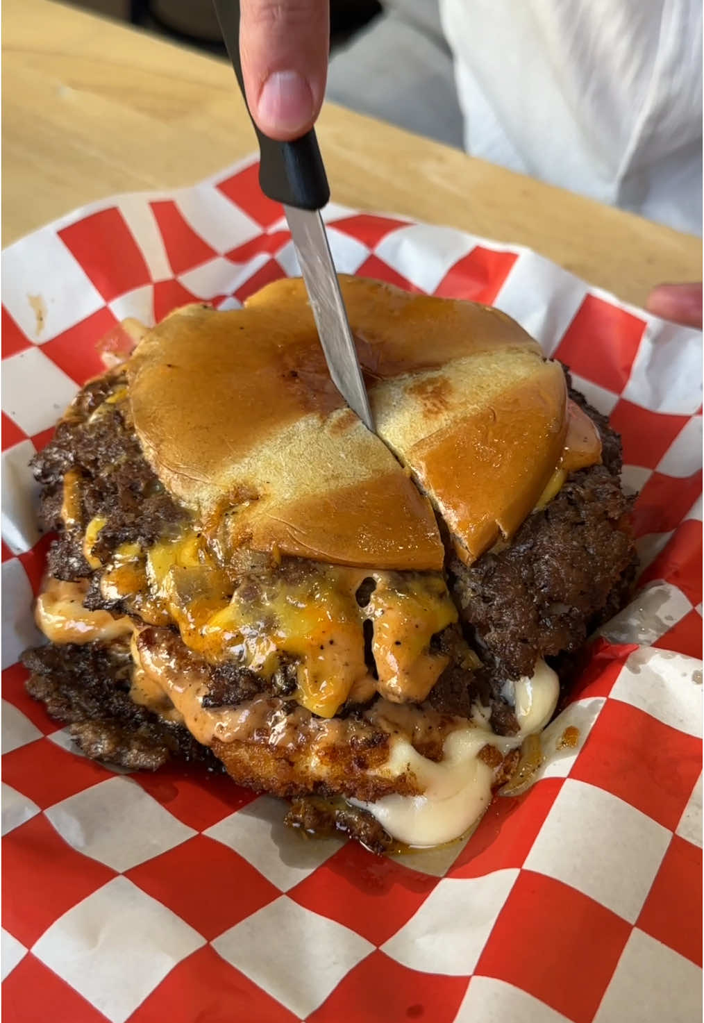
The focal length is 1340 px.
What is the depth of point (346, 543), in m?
0.290
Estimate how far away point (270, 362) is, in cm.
32.3
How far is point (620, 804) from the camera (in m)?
0.277
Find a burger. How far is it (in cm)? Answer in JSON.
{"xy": [326, 555], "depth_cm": 28.9}
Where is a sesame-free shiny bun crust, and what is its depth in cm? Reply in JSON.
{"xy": [321, 453], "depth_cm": 30.3}
